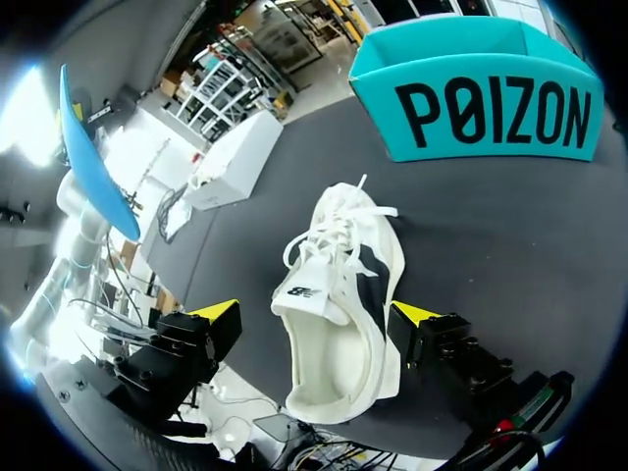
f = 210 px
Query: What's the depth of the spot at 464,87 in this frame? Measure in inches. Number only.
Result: 5.7
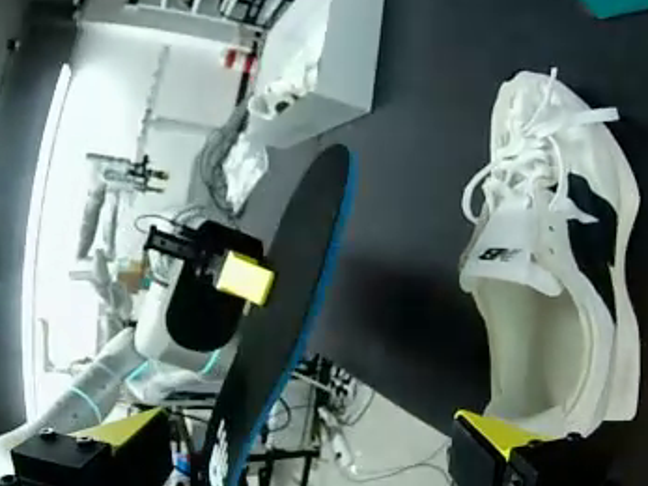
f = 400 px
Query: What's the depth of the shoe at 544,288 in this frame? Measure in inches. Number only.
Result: 7.4
